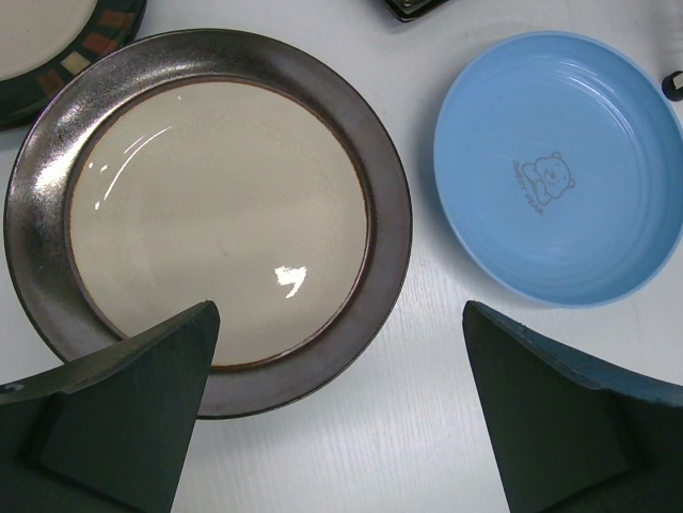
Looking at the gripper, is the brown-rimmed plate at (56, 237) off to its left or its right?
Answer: Left
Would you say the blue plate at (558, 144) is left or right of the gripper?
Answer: Right
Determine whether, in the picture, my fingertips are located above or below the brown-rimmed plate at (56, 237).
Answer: Below
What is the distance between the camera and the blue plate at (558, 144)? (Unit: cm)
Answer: About 31.7 cm
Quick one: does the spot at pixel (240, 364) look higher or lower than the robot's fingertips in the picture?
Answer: Lower
